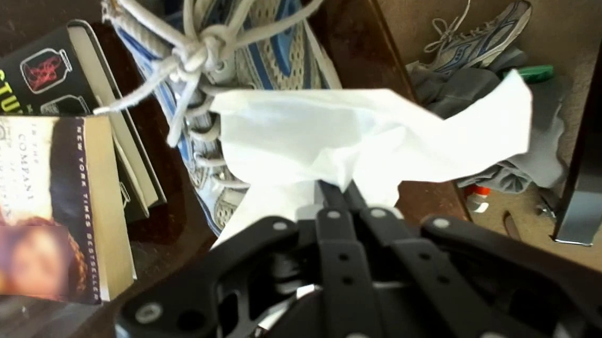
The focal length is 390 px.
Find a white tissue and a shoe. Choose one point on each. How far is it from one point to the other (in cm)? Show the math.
White tissue: pixel (304, 136), depth: about 15.8 cm
Shoe: pixel (469, 49), depth: about 81.9 cm
Gap across the image: about 46.2 cm
Depth gap = 81.9 - 15.8 = 66.1 cm
Distance = sqrt(gap across the image^2 + depth gap^2) = sqrt(46.2^2 + 66.1^2) = 80.6 cm
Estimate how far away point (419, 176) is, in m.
0.164
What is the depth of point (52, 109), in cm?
28.5
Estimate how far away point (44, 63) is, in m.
0.277
